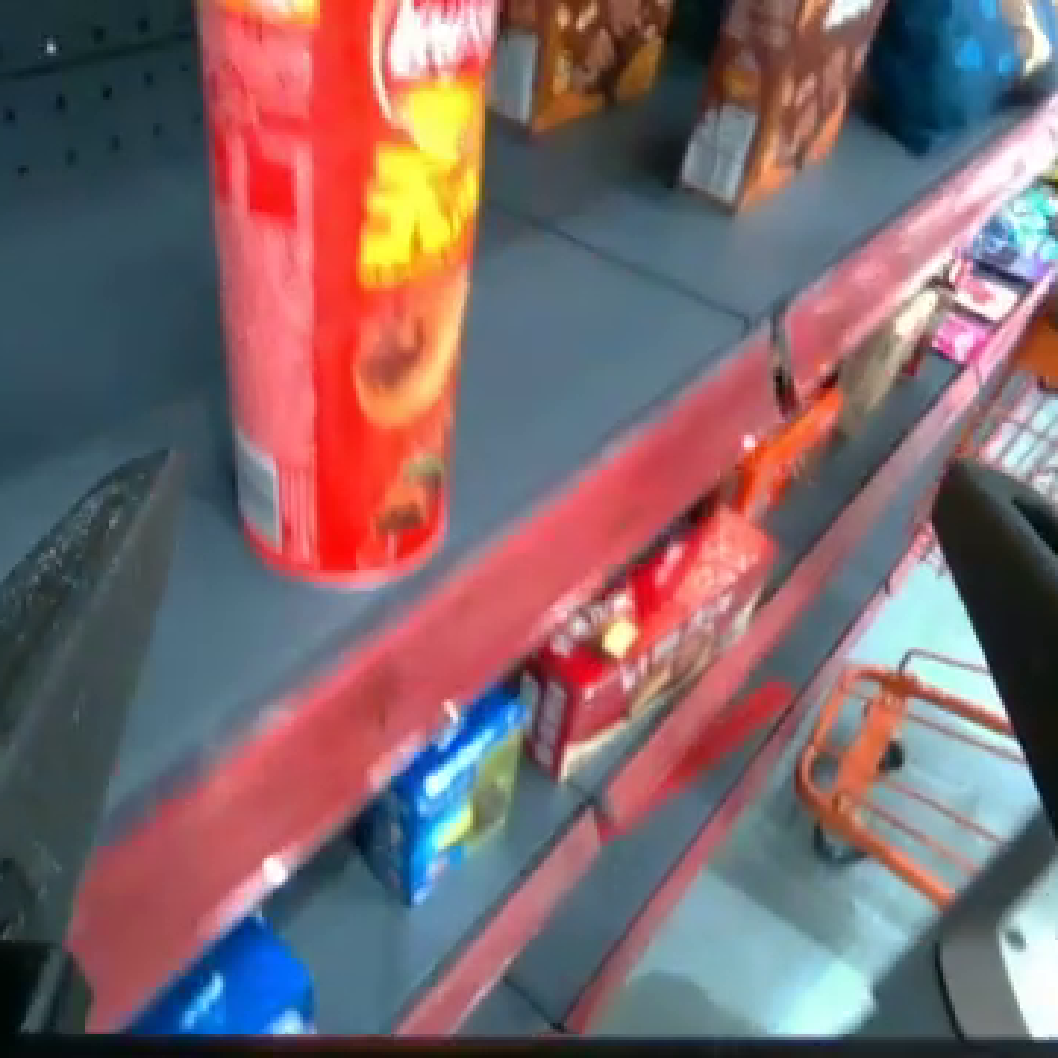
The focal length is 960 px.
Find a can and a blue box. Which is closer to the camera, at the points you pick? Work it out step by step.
Can: at (345, 83), depth ≈ 18.9 cm
Blue box: at (442, 806), depth ≈ 57.7 cm
Compare the depths: 18.9 < 57.7
Closer to the camera: can
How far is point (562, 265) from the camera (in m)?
0.444
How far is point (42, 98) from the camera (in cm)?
41.9
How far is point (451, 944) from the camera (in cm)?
60.3
